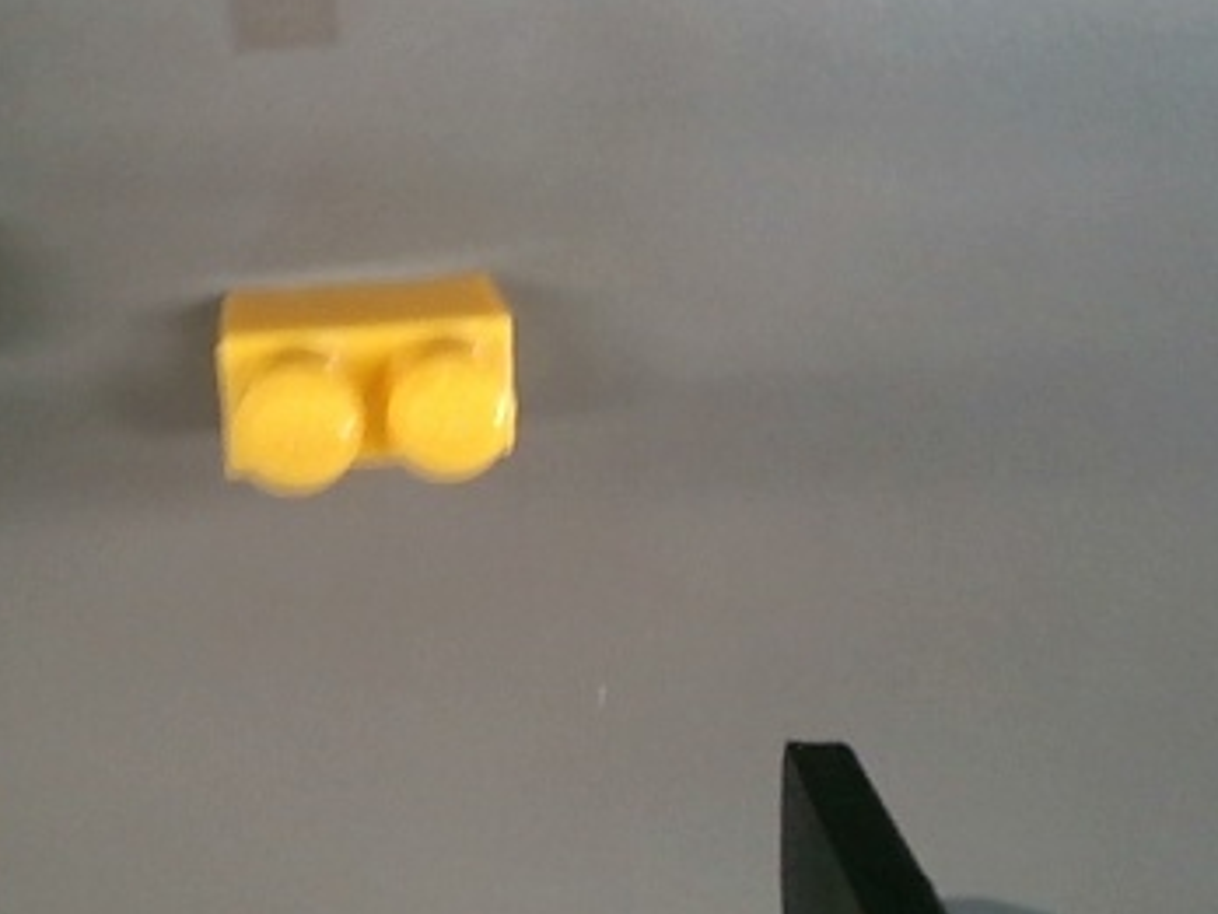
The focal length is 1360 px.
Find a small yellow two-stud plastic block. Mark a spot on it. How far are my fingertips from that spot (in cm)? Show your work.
Where the fingertips would meet: at (387, 773), depth ~ 16.4 cm
Small yellow two-stud plastic block: at (341, 376), depth ~ 28.8 cm
Ahead = object depth - fingertip depth = 28.8 - 16.4 = 12.4 cm
Right of the fingertips ~ -1.8 cm
Down from the fingertips ~ -3.8 cm
Total distance = sqrt(ahead**2 + right**2 + down**2) = sqrt(12.4**2 + (-1.8)**2 + (-3.8)**2) = 13.1 cm
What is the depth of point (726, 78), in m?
0.330
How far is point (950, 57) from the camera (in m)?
0.337
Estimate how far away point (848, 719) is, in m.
0.377
